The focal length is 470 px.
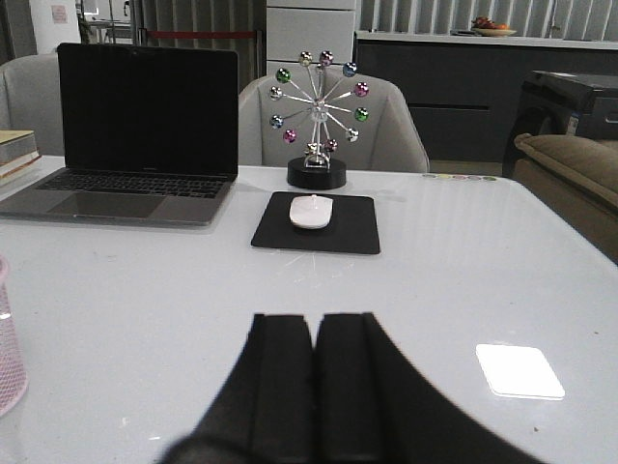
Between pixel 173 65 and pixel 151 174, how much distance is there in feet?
0.600

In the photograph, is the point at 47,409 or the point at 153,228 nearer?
the point at 47,409

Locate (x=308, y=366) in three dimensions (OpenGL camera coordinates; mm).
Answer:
(0, -29, -93)

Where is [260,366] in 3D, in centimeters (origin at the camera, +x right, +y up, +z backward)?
(-0.9, -2.8, -9.3)

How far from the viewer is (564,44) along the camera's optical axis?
3.061 m

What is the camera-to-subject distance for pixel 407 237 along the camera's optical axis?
636 mm

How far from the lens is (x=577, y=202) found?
4.207ft

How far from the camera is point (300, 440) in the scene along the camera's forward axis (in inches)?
2.91

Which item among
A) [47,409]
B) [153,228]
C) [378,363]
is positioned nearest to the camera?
[378,363]

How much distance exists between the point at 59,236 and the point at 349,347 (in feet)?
1.938

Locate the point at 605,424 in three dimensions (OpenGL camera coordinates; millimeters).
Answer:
(218, -148, -347)

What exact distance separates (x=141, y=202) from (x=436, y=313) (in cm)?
44.3

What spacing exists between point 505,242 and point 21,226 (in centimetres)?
63.0

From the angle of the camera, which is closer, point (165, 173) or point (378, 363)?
point (378, 363)

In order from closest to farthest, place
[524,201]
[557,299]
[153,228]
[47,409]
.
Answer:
[47,409] → [557,299] → [153,228] → [524,201]

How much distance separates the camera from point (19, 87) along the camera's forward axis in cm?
114.5

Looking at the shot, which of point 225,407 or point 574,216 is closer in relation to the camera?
point 225,407

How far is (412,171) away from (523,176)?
0.819m

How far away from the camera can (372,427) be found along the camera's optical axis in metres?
0.080

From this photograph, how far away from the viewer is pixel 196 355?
40.4 centimetres

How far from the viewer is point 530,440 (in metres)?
0.332

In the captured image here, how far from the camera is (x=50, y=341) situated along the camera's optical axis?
414 millimetres

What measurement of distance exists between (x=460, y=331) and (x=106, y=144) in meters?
0.653
